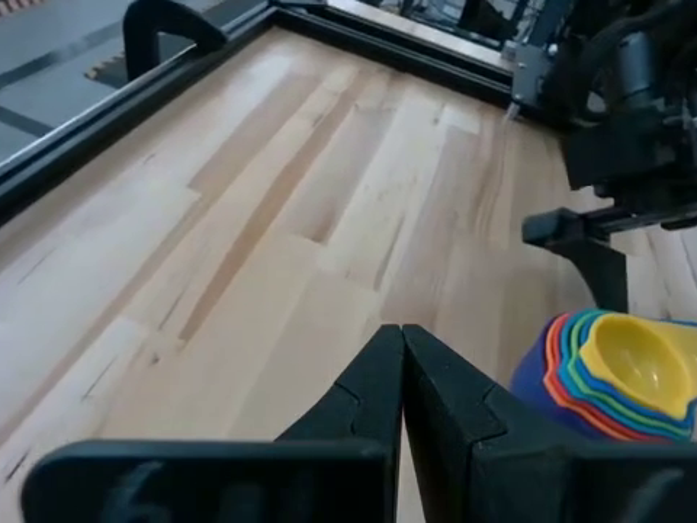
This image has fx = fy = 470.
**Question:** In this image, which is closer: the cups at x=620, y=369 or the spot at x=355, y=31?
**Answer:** the cups at x=620, y=369

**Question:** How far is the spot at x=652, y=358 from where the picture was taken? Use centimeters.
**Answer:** about 24.2cm

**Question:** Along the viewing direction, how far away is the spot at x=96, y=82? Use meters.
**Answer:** about 1.920m

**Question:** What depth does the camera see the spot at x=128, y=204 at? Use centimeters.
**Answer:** about 32.8cm

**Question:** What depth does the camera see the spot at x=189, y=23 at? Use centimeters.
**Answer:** about 45.7cm

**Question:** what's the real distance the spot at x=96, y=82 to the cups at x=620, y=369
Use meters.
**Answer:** about 2.187m

